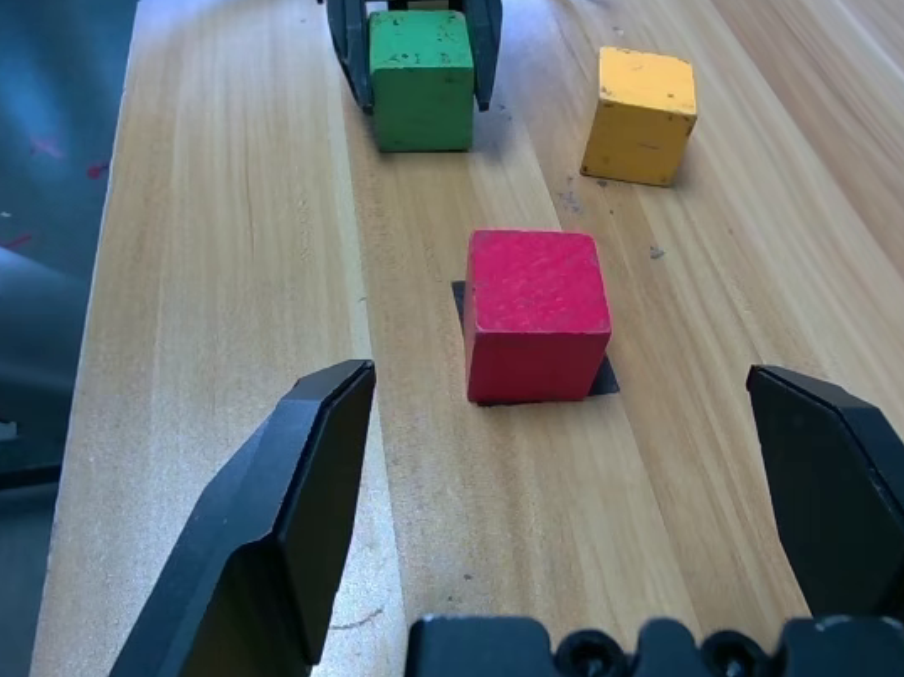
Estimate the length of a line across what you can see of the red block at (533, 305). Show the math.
Actual size ≈ 5.5 cm
Endpoints: (528, 231), (540, 402)
Size in the image = √((540 - 528)² + (402 - 231)²) = 171 px
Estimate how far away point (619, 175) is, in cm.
28.9
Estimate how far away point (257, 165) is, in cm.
27.0
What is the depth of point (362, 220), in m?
0.260
